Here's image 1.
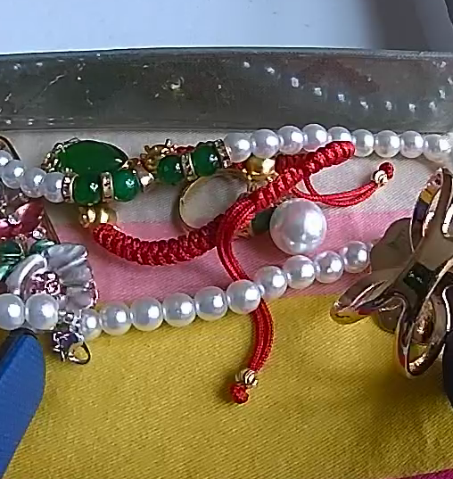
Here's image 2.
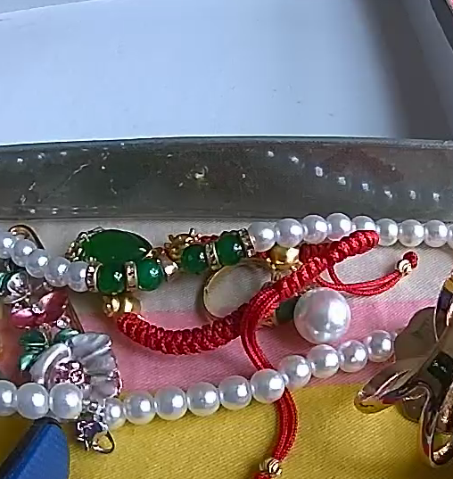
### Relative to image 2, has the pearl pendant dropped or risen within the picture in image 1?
risen

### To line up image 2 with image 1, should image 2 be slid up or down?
up

